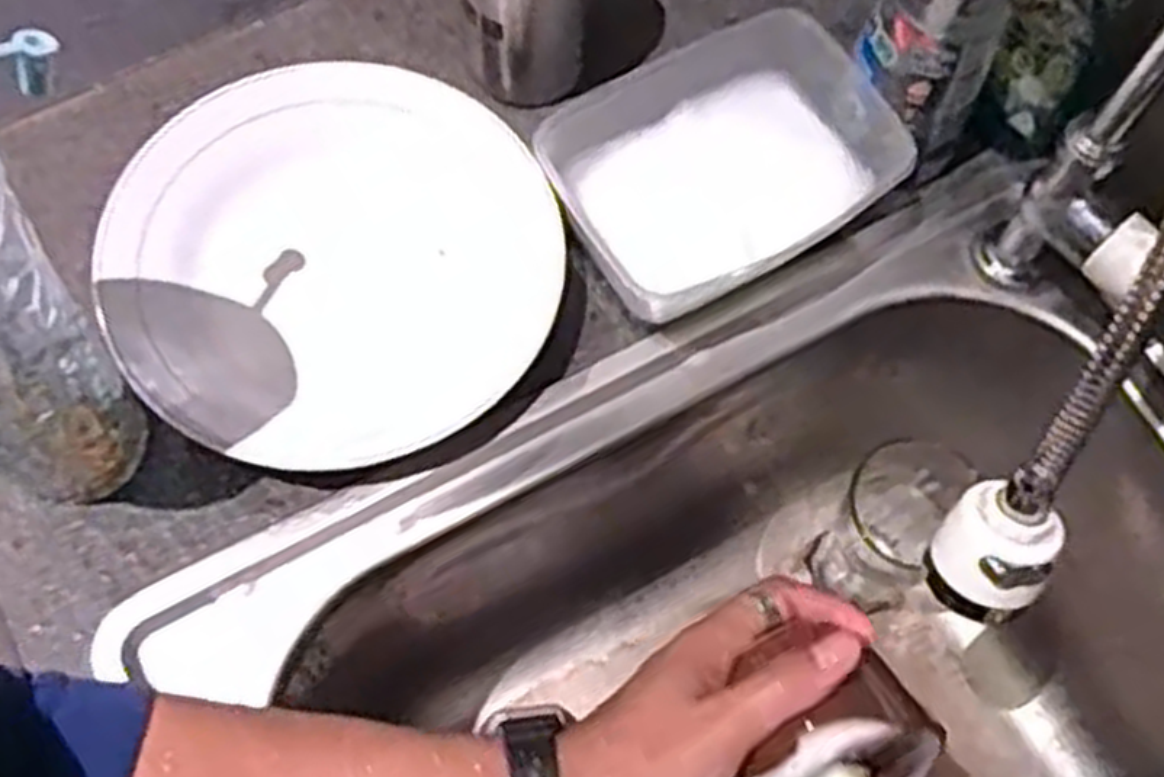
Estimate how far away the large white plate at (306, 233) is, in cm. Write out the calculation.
Opposite edges: (89, 265), (567, 265)
Actual span ≈ 24.8 cm
Apparent span = 567 − 89 = 478 px
Focal length ≈ 1160 px
Distance = focal length × actual span / apparent span = 1160 × 24.8 / 478 = 60.2 cm
